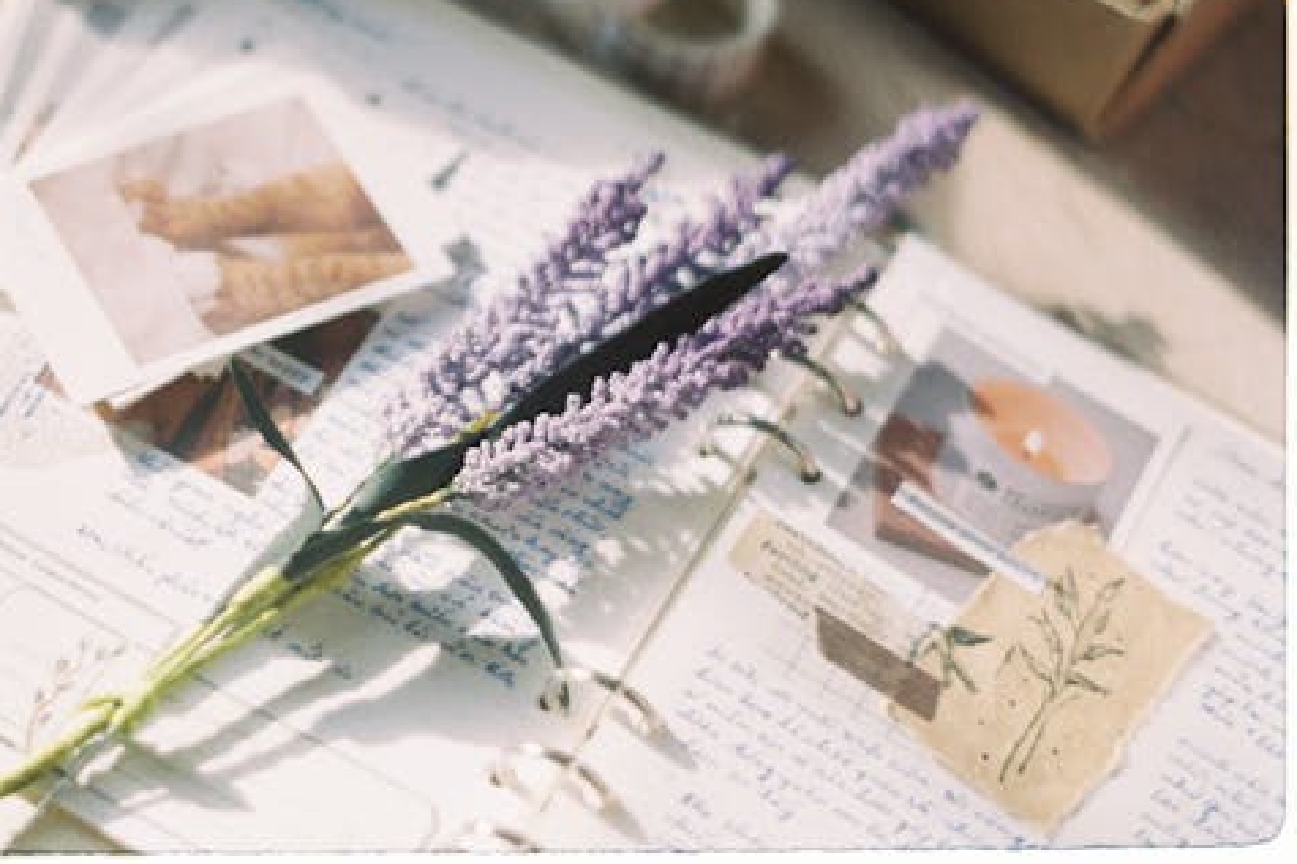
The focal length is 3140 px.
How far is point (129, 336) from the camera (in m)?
0.58
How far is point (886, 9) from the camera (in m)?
0.66
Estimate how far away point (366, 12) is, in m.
0.64
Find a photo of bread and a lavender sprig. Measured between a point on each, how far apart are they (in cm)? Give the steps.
Photo of bread: pixel (219, 227), depth ~ 60.0 cm
Lavender sprig: pixel (756, 317), depth ~ 55.0 cm
Offset in the image plane ~ 9.6 cm
Depth offset = 60.0 - 55.0 = 5.0 cm
Distance = sqrt(offset in the image plane**2 + depth offset**2) = sqrt(9.6**2 + 5.0**2) = 10.8 cm
